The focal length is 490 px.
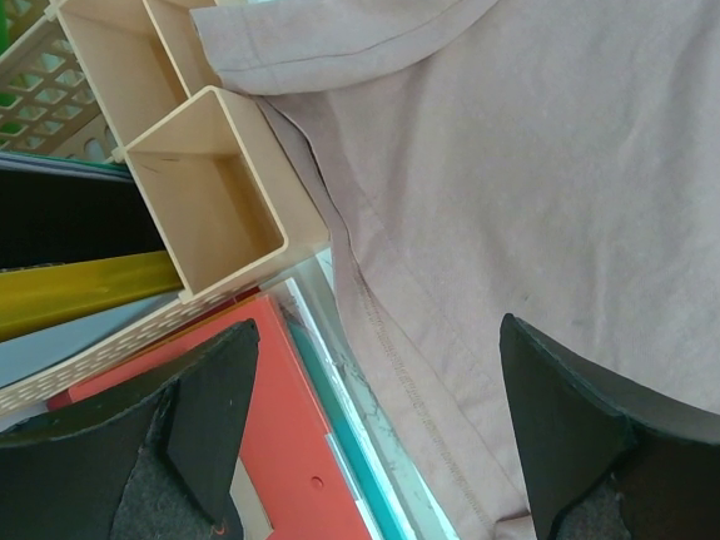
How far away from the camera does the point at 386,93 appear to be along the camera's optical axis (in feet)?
0.945

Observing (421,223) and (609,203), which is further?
(421,223)

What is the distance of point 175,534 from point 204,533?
16 mm

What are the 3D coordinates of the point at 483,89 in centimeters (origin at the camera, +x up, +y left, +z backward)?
(10.0, -6.9, -26.9)

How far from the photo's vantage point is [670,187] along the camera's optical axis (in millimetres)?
243

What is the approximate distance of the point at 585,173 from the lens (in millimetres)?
256

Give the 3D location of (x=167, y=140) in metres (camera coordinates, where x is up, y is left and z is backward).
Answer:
(0.067, 0.101, -0.260)

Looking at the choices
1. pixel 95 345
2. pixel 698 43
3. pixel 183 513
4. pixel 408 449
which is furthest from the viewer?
pixel 408 449

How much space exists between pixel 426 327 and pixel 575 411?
8.30 inches

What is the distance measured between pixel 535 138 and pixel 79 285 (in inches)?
9.21

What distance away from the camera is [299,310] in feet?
0.970

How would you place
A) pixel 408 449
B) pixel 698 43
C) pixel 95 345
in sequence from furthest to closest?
pixel 408 449 → pixel 95 345 → pixel 698 43

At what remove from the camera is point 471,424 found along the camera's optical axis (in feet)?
0.982

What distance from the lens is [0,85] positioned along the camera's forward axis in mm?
288

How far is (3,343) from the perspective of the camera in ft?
0.610

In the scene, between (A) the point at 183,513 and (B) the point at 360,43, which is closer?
(A) the point at 183,513

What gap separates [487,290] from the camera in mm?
284

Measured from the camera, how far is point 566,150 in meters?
0.258

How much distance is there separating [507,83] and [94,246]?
0.225 m

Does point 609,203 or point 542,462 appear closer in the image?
point 542,462

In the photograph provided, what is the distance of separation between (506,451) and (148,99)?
0.295 meters

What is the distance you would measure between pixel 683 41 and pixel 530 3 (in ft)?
0.256

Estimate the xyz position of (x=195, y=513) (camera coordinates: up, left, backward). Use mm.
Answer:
(-49, 33, -101)
